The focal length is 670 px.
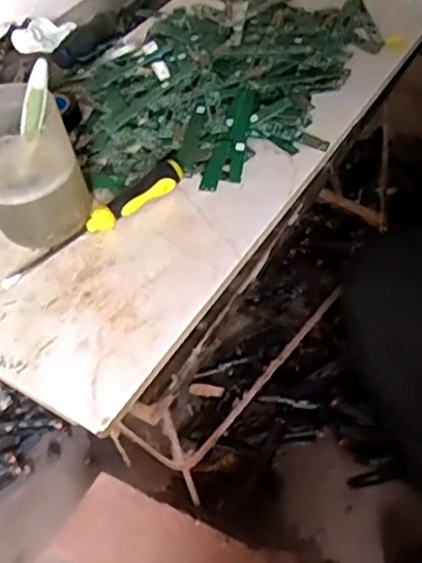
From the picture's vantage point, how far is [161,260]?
48.7 centimetres

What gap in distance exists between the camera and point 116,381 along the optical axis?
0.43m

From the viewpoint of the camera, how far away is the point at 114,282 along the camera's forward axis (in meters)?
0.48

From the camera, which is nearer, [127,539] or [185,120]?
[185,120]

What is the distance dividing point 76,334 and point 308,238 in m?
0.61

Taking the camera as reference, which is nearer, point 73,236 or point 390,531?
point 73,236

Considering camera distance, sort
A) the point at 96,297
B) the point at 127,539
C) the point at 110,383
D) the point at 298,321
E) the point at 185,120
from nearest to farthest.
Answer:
the point at 110,383, the point at 96,297, the point at 185,120, the point at 127,539, the point at 298,321

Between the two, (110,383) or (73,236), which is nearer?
(110,383)

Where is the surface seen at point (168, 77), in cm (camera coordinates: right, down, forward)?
(-3.8, -17.9, 57.8)

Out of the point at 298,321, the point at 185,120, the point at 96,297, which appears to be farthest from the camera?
the point at 298,321

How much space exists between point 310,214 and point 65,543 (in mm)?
564

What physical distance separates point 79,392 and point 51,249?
0.13 metres

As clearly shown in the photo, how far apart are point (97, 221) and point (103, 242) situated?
1.6cm

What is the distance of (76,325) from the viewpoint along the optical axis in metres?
0.46

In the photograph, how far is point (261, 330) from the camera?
95.7cm

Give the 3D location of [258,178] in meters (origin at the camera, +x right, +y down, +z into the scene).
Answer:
(0.038, -0.082, 0.528)

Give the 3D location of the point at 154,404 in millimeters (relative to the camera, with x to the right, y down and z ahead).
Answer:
(-36, 78, 432)

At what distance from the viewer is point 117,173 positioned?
54.8cm

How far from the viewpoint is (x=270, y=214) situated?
0.50m

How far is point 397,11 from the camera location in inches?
26.77

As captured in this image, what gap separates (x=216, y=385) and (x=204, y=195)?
16.75 inches

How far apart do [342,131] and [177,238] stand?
0.580 feet

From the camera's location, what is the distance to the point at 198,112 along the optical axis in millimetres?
563
